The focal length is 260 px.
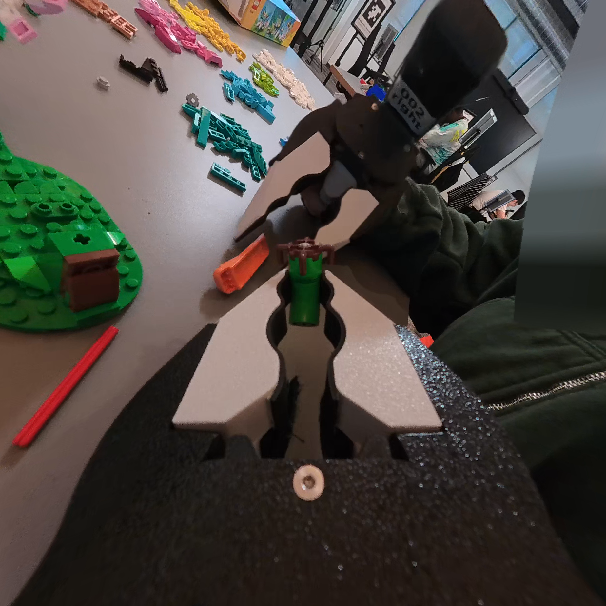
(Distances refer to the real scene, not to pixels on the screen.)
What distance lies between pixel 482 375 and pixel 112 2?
19.48 inches

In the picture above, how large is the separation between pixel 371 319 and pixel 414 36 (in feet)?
22.86

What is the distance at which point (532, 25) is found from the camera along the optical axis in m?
3.93

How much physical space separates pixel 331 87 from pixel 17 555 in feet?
15.66

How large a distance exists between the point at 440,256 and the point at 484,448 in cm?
29.7

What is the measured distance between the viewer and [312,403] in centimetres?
16.9

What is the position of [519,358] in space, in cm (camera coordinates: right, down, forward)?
(16.8, 4.3, 20.5)

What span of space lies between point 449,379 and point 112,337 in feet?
0.43

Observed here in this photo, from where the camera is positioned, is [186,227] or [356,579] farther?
[186,227]

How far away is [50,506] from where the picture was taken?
8.5 cm

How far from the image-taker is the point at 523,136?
4.27 meters

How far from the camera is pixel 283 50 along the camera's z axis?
0.66 meters

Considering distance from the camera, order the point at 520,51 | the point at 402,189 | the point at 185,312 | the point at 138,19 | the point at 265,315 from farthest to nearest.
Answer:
the point at 520,51 → the point at 138,19 → the point at 402,189 → the point at 185,312 → the point at 265,315

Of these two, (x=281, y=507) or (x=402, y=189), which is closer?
(x=281, y=507)

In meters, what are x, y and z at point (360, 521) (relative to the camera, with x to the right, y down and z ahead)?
(0.010, 0.037, 0.045)

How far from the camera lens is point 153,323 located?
132 millimetres

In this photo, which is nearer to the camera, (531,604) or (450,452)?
(531,604)

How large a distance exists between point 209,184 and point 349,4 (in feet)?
22.18

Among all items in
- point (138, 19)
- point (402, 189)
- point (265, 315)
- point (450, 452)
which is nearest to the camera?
point (450, 452)

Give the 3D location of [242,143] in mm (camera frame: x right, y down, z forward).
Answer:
(-62, -165, 270)

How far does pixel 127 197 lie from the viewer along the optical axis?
0.16 metres

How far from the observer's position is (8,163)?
11.7cm

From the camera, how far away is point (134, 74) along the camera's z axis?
0.736ft
